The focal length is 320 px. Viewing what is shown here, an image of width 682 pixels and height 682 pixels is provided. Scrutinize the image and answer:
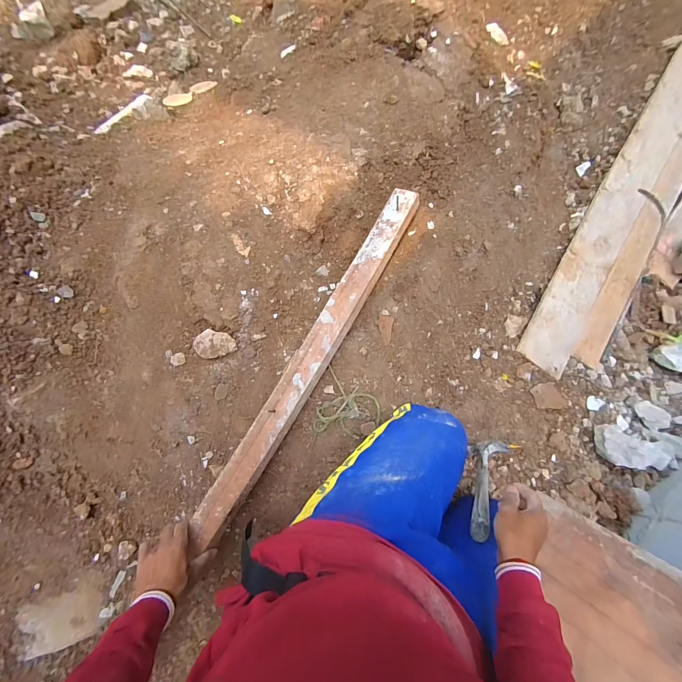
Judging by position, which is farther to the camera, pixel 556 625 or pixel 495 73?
pixel 495 73

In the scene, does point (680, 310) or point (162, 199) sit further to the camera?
point (680, 310)

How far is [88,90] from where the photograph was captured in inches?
49.94

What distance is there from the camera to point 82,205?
0.677 m

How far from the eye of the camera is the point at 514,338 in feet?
3.009

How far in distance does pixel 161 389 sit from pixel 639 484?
3.868 ft

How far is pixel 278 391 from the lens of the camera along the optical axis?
63.9 cm

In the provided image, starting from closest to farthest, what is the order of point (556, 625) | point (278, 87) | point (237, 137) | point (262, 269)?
1. point (556, 625)
2. point (262, 269)
3. point (237, 137)
4. point (278, 87)

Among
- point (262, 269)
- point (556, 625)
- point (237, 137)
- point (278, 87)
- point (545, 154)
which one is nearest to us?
point (556, 625)

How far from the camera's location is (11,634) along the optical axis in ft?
2.002

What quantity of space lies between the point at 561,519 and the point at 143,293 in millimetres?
1031

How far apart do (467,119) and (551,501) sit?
992 millimetres

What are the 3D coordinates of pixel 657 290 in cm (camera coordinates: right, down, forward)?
(102.9, -16.5, 105.6)

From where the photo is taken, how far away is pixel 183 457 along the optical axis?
70.4 cm

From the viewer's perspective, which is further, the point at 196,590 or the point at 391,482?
the point at 196,590

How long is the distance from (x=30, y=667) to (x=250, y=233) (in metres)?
0.960

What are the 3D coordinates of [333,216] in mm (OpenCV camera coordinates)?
(-18, -268, 697)

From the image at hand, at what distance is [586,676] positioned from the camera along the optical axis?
55.4 cm

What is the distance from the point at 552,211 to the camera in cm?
103.0

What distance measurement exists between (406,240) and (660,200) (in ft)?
3.124

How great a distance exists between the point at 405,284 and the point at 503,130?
1.841ft

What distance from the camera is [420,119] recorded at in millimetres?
799

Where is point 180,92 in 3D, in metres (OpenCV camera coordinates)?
(-0.605, -0.933, 1.207)
